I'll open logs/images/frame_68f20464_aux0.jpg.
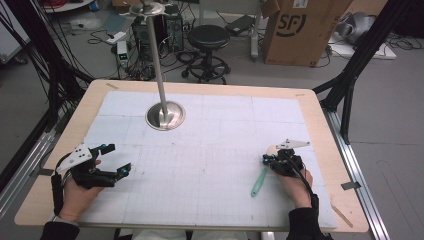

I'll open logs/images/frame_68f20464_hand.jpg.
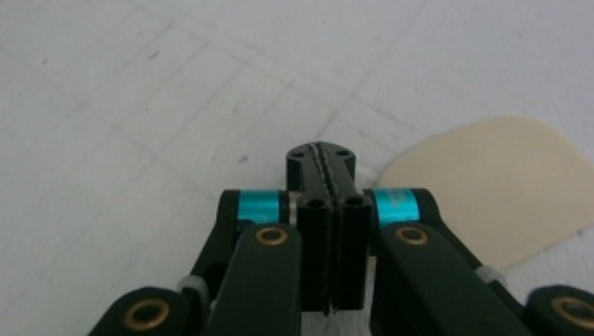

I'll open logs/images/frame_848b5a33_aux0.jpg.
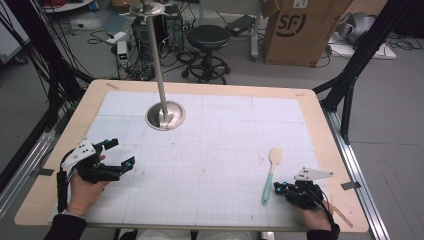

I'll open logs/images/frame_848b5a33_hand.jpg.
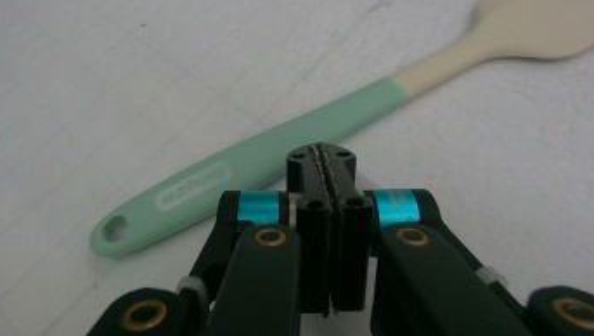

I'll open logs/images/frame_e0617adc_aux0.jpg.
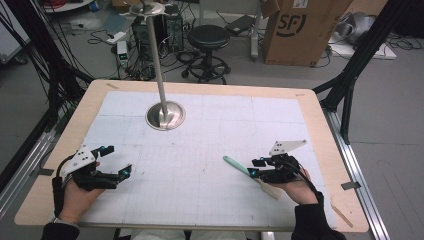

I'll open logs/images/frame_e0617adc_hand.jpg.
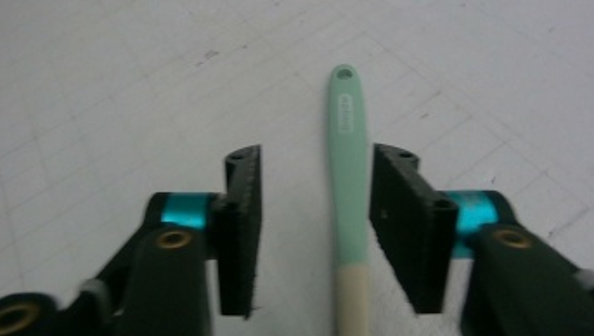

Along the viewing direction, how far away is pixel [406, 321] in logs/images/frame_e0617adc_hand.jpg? 0.139 m
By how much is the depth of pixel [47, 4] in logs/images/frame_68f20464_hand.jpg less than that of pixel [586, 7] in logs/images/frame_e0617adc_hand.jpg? 0.049 m
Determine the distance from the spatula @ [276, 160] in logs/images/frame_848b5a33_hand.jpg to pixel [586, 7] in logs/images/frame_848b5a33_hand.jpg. 0.125 m
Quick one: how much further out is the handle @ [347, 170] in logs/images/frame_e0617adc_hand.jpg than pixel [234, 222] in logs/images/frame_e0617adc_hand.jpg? 0.101 m
